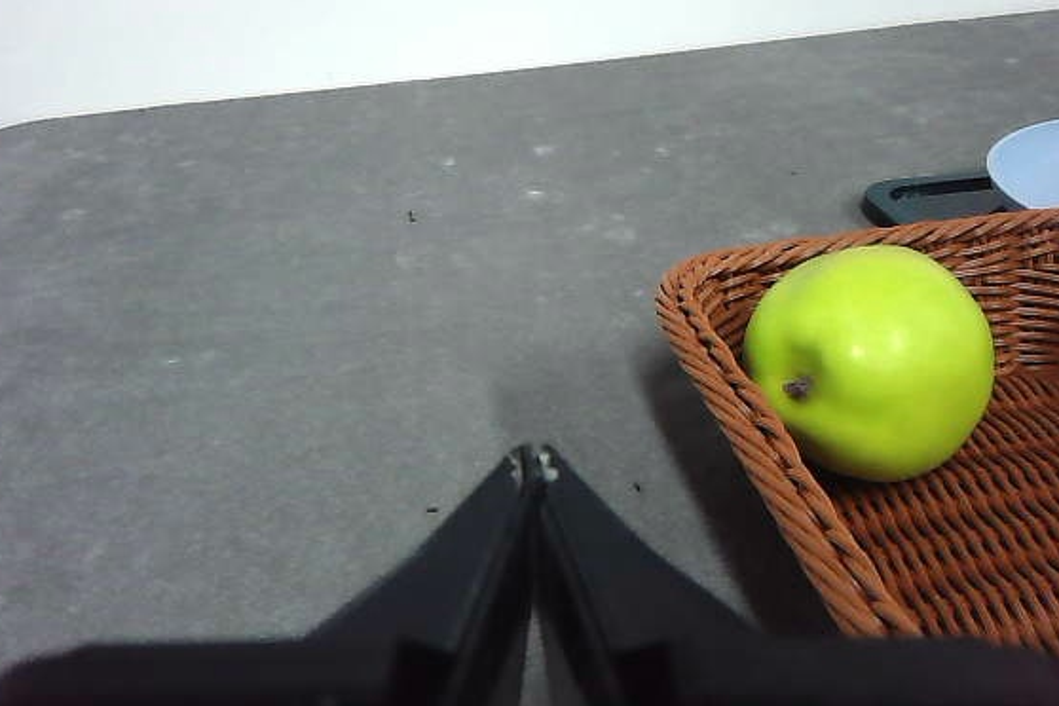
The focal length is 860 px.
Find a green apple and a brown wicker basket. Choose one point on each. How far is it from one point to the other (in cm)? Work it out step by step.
Green apple: pixel (873, 359), depth ≈ 24.6 cm
Brown wicker basket: pixel (803, 473), depth ≈ 21.7 cm
Gap in the image plane ≈ 3.9 cm
Depth gap = 24.6 - 21.7 = 2.9 cm
Total distance = √(gap in the image plane² + depth gap²) = √(3.9² + 2.9²) = 4.9 cm
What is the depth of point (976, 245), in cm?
32.9
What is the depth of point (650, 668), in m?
0.060
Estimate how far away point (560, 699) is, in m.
0.106
